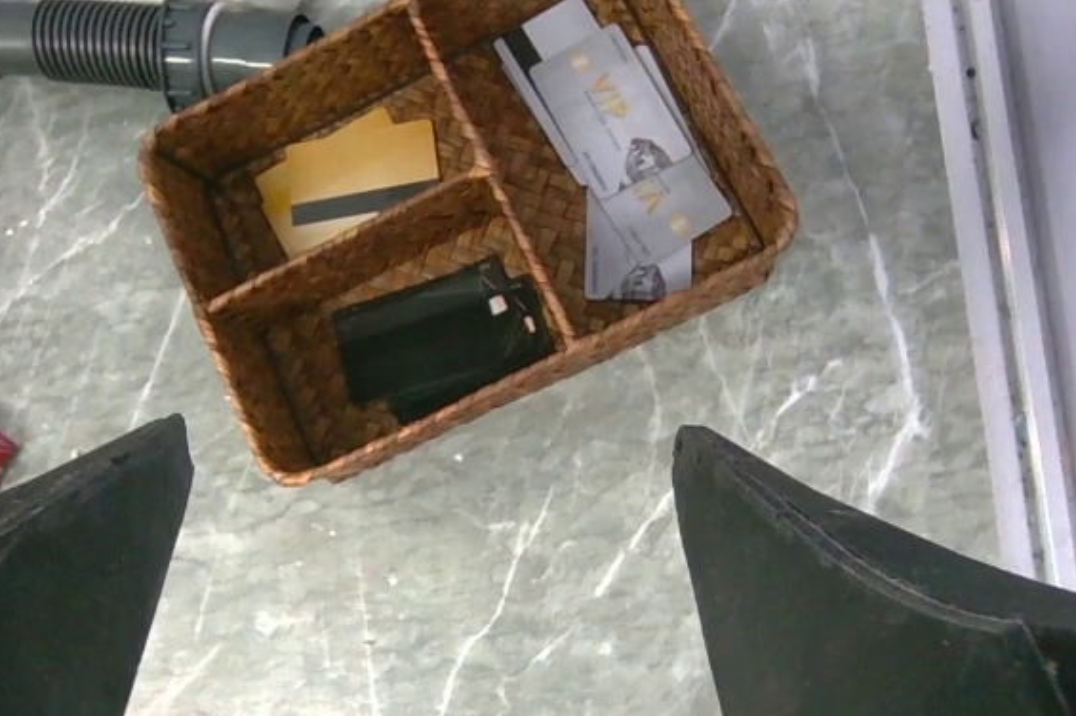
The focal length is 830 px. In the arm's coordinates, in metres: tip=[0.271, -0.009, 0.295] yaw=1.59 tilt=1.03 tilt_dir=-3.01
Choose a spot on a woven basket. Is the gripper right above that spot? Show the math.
Woven basket: pixel (463, 210)
Spot straight below the gripper: (559, 449)
Gap right in the picture ≈ -0.042 m
Gap up in the picture ≈ 0.120 m
Picture right, in the arm's axes = (cos(yaw), sin(yaw)) = (cos(1.59), sin(1.59)) = (-0.019, 1.000)
Picture up, in the arm's axes = (-sin(yaw), cos(yaw)) = (-1.000, -0.019)
Move = gap right · picture right + gap up · picture up = -0.042 · (-0.019, 1.000) + 0.120 · (-1.000, -0.019) = (-0.119, -0.044) m
New position = tip + move = (0.271, -0.009) + (-0.119, -0.044) = (0.152, -0.053) m
Distance to move = √((-0.119)² + (-0.044)²) = 0.127 m
Lined up (within 0.02 m)? 0.127 ≥ 0.02, so no
